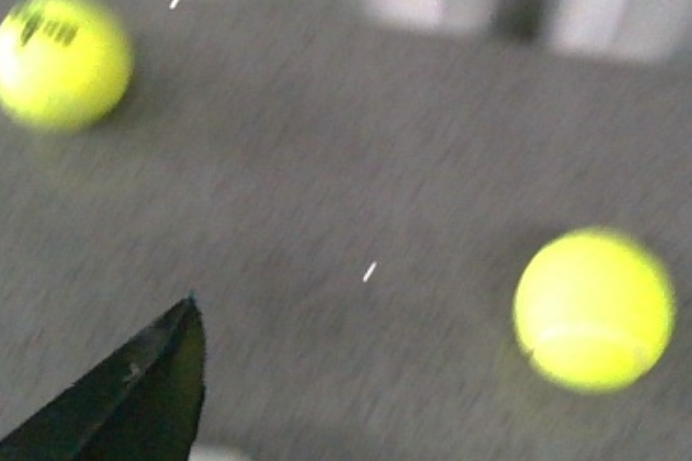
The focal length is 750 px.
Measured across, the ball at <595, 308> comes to 6.5 centimeters.
